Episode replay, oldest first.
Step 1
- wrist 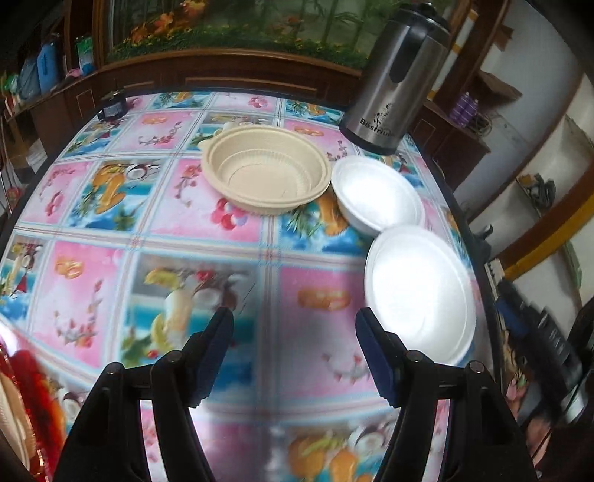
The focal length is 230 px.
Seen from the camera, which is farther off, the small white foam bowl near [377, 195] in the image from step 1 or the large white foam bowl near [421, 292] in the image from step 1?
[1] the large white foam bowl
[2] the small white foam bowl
2
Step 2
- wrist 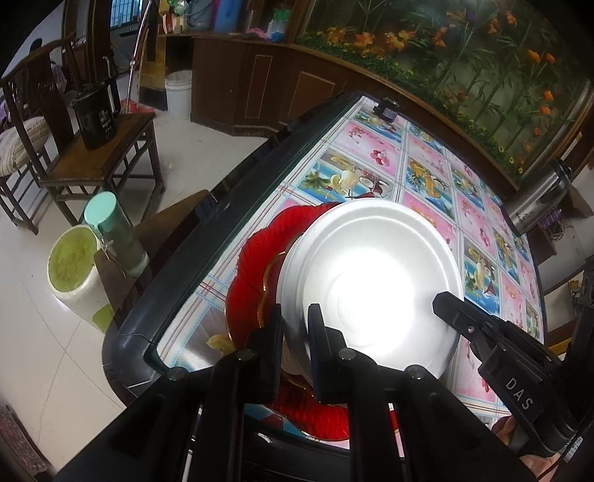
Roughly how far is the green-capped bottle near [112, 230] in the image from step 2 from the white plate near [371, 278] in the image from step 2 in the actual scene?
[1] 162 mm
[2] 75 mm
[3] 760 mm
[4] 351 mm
4
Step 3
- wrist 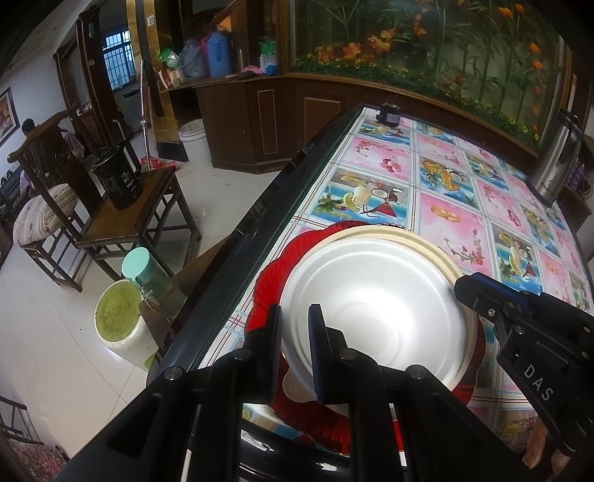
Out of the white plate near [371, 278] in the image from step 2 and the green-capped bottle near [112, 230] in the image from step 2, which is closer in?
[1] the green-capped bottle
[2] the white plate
2
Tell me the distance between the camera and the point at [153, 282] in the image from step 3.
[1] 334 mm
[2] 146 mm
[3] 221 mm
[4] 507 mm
1
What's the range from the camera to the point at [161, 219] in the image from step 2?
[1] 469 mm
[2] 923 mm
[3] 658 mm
1
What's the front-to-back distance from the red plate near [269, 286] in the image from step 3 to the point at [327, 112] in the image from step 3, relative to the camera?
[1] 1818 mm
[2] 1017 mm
2
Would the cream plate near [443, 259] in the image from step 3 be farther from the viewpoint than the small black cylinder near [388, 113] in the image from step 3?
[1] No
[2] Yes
1
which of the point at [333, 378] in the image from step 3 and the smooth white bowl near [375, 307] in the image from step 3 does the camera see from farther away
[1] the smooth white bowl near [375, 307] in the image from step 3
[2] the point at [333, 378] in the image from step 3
1
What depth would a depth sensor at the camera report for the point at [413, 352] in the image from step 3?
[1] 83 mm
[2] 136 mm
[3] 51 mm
2
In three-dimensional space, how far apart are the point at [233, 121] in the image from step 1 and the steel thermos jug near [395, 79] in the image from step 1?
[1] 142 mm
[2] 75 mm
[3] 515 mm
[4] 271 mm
4
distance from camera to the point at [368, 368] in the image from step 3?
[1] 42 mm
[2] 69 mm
2
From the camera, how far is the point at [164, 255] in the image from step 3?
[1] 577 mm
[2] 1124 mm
2
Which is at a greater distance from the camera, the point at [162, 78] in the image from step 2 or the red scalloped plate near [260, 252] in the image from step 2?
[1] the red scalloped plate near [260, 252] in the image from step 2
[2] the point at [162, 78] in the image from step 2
2
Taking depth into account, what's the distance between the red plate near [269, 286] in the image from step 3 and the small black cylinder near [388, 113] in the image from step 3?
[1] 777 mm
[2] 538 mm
2
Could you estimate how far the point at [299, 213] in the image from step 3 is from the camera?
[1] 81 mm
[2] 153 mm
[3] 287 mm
3
